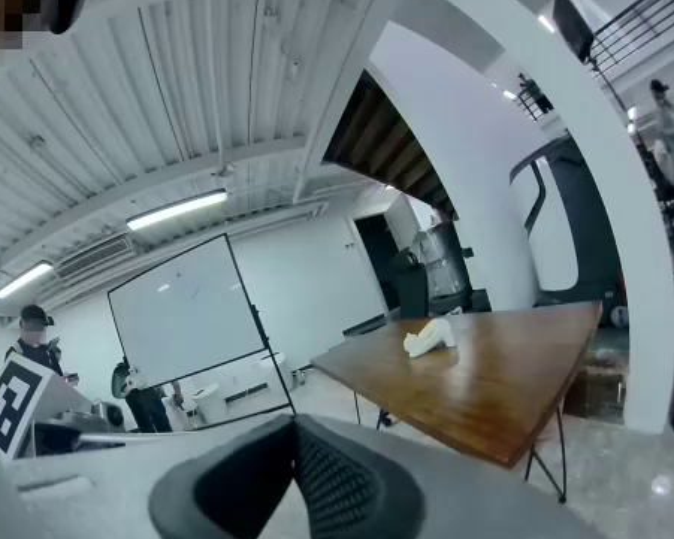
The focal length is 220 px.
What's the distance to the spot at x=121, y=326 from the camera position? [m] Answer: Approximately 1.29 meters.
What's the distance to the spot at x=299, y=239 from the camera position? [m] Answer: Approximately 3.99 meters.
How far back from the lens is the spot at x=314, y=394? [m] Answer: Approximately 2.56 meters.
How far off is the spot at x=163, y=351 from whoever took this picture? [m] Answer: Approximately 1.30 meters.
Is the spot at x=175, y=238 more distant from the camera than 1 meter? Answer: Yes.
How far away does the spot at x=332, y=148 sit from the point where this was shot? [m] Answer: Approximately 2.91 meters.
